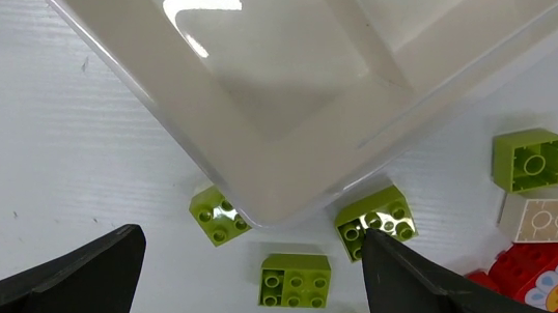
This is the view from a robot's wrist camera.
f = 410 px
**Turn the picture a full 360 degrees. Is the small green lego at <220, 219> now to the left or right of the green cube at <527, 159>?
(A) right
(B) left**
(B)

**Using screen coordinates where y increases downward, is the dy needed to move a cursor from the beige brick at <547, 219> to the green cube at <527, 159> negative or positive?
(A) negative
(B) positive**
(A)

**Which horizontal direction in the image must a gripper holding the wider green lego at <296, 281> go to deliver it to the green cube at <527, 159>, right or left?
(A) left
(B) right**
(B)

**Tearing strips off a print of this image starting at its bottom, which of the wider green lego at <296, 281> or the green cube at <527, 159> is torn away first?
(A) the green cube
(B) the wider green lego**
(B)

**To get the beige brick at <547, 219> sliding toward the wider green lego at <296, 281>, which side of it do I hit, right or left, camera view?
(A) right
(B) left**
(A)

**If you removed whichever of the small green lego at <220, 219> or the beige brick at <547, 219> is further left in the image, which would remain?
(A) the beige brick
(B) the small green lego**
(A)

